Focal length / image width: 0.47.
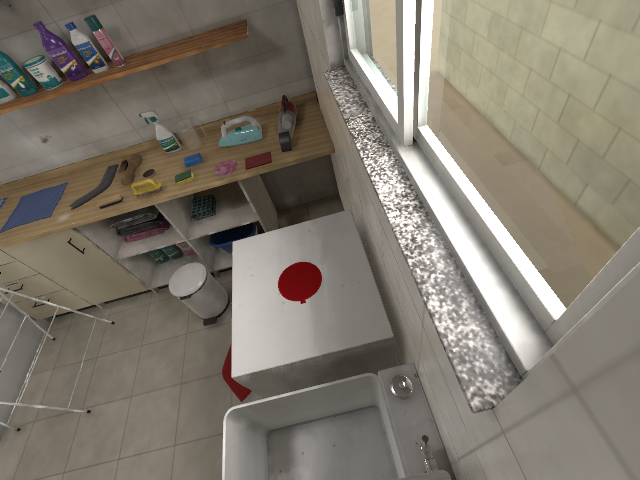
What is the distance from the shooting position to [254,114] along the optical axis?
6.693ft

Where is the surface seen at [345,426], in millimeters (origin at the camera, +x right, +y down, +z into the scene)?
(93, 678, 1145)

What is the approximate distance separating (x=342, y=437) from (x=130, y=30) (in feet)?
6.968

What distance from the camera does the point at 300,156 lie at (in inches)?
66.56

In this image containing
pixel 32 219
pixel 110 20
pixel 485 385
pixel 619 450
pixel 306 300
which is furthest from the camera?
pixel 32 219

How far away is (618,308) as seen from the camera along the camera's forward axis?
158 millimetres

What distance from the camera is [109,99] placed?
1.841 meters

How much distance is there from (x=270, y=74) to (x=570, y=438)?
6.784 ft

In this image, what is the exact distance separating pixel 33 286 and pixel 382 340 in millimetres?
2380

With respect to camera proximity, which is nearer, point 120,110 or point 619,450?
point 619,450

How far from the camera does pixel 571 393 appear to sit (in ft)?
0.708

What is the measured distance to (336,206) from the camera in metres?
2.614

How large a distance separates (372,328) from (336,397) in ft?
0.844

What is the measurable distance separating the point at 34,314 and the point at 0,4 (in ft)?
6.473

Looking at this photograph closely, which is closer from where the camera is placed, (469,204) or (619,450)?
(619,450)

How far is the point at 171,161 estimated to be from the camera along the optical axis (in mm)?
1937

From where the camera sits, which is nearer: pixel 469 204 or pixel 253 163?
pixel 469 204

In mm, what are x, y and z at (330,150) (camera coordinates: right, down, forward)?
(56, -477, 1680)

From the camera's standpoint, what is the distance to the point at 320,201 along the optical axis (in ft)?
8.826

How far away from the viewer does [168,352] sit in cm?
210.4

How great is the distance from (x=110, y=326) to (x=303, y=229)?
189.8cm

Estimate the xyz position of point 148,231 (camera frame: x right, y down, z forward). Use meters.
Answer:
(-1.148, -0.057, 2.110)

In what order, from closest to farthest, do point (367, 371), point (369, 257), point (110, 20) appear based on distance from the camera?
point (367, 371), point (369, 257), point (110, 20)
